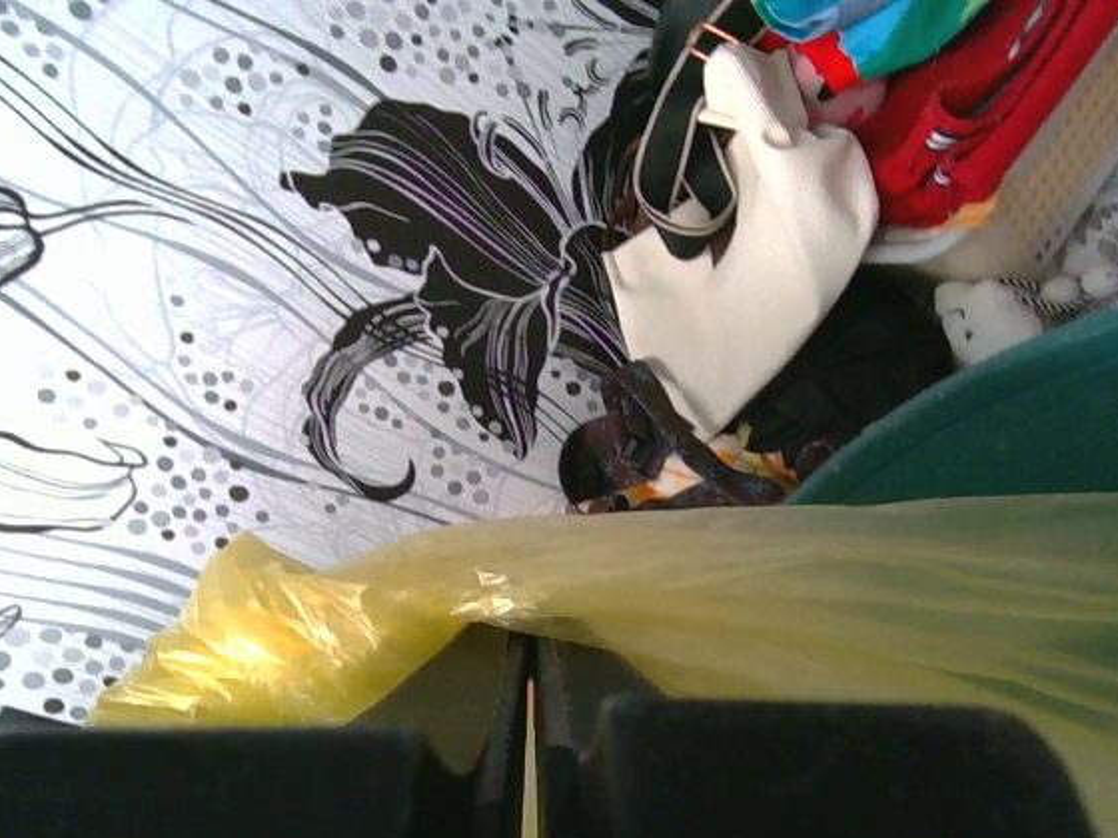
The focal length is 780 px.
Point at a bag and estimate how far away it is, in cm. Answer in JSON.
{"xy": [721, 324], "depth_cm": 64.4}
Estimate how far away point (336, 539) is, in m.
0.713
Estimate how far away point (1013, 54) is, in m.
0.453
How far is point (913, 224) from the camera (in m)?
0.507
